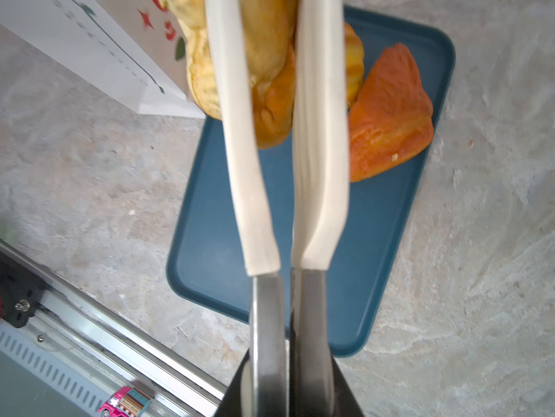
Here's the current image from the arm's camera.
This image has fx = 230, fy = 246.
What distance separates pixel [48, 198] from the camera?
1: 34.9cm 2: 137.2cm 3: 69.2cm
1

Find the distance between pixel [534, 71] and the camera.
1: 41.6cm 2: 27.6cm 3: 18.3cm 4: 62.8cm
2

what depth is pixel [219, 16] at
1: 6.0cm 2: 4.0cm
1

